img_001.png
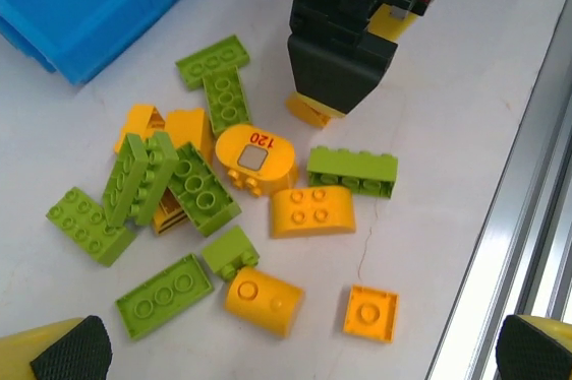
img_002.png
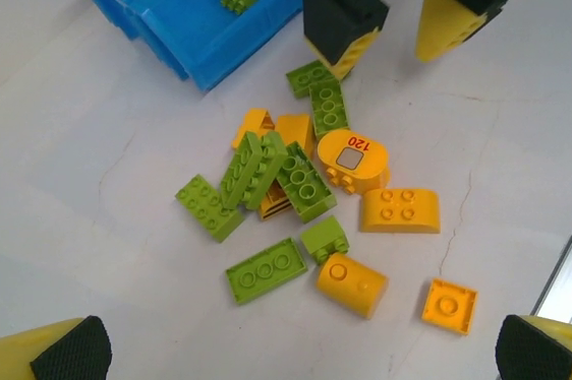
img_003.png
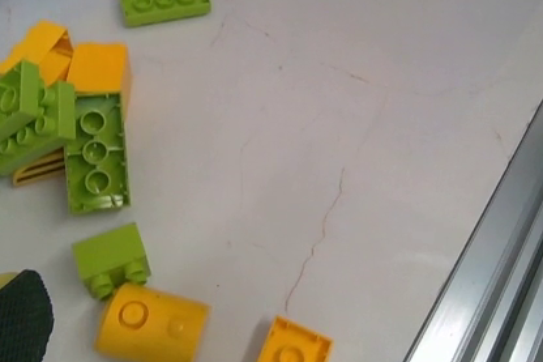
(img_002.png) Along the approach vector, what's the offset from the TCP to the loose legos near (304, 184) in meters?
0.225 meters.

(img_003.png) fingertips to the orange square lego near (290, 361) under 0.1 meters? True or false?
False.

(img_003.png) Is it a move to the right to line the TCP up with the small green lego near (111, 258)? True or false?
False.

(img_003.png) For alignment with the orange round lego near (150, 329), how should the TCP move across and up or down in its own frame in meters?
Left by 0.065 meters; down by 0.120 meters.

